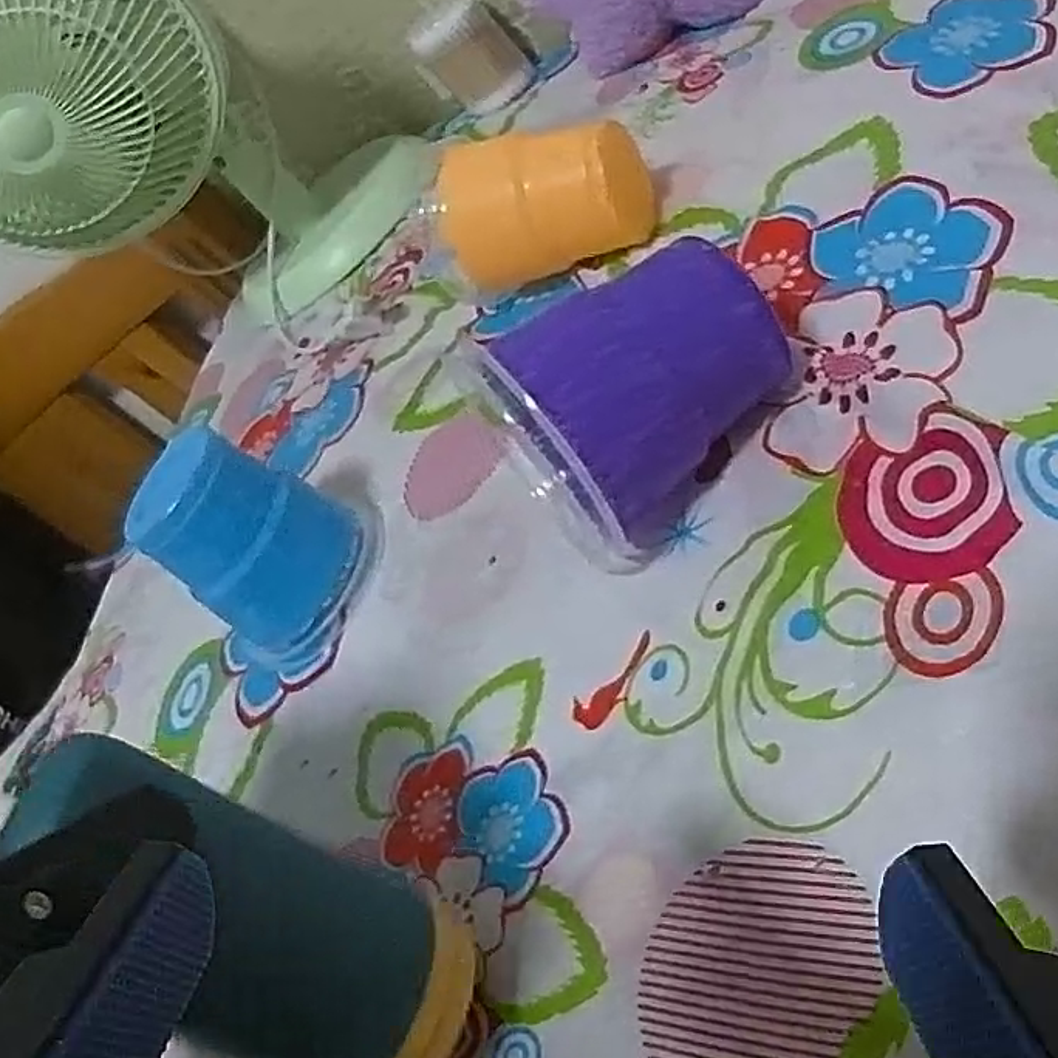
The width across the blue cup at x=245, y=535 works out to 0.058 metres.
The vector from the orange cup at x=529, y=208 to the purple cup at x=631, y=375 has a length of 0.146 metres.
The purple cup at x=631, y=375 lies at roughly 0.239 metres from the camera.
